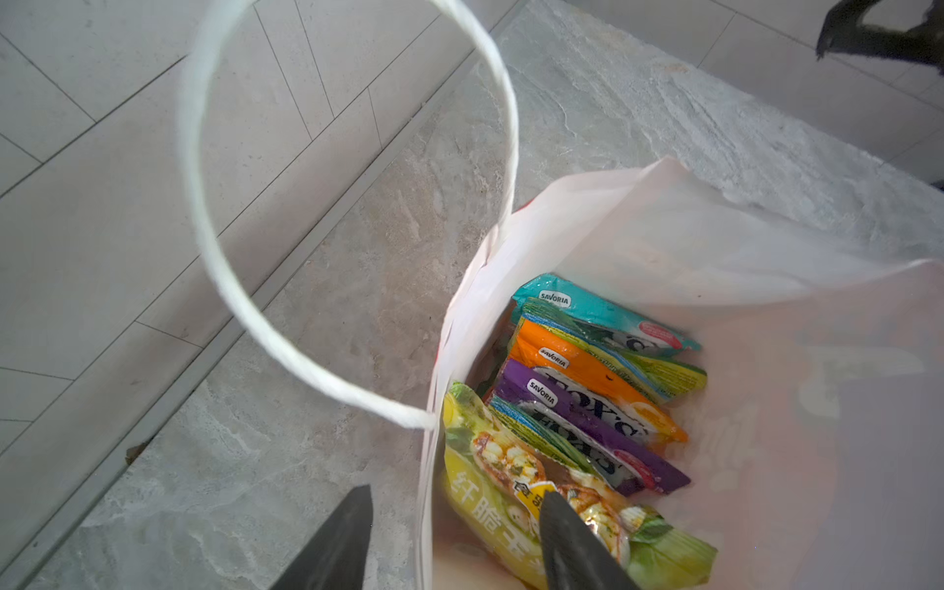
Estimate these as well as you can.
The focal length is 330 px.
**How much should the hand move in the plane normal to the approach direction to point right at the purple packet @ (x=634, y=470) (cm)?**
It's 12.3 cm right and 11.3 cm down in the gripper's frame.

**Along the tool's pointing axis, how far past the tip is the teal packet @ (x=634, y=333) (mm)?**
166 mm.

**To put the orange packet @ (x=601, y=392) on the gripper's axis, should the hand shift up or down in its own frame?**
In the gripper's own frame, the vertical direction toward the orange packet @ (x=601, y=392) is down.

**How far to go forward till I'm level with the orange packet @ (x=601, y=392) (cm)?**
13.1 cm from the fingertips.

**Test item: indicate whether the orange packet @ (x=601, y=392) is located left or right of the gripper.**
The answer is right.

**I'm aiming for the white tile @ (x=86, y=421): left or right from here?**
Left, that's it.

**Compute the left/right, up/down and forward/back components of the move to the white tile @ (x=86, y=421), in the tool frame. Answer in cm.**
Using the gripper's own axes, the move from the fingertips to the white tile @ (x=86, y=421) is 34.5 cm left, 13.6 cm down and 16.3 cm forward.

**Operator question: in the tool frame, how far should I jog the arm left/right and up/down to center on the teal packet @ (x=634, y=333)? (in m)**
The in-plane displacement from the gripper axis to the teal packet @ (x=634, y=333) amounts to 0.141 m right and 0.050 m down.

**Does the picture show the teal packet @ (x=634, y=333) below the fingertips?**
No.

